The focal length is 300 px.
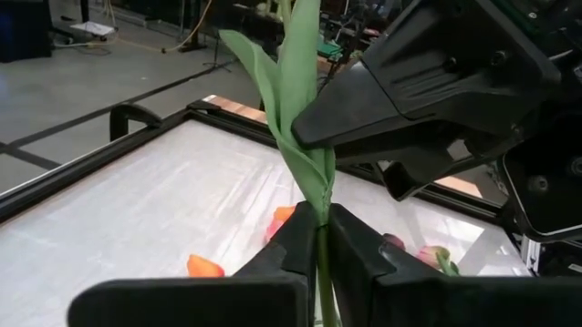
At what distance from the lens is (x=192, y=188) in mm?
468

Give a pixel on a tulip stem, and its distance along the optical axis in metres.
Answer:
[320,186], 0.105 metres

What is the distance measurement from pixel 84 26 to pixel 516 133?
14.482 feet

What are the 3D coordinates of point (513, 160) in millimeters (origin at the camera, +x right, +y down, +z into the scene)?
(109, -1, 142)

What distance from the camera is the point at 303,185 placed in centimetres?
10.5

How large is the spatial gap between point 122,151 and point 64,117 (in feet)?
6.75

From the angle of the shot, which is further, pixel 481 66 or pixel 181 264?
pixel 181 264

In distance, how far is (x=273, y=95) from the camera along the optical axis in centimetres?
11.3

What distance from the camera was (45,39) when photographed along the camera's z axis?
2.72m

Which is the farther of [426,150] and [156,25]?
[156,25]

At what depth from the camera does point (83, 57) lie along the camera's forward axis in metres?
3.05

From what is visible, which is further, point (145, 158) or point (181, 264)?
point (145, 158)

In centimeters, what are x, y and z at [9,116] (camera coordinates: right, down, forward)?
(-181.3, -30.5, 190.7)

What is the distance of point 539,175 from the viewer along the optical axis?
131 mm

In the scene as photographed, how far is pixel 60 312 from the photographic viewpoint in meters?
0.27

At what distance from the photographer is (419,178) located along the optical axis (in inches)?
6.39

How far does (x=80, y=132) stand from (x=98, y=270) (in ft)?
6.70
